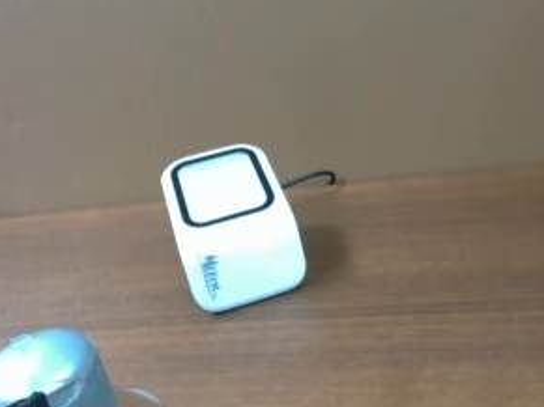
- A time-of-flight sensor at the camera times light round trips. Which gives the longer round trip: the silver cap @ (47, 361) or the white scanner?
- the white scanner
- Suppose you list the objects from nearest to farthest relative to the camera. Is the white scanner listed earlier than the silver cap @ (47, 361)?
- no
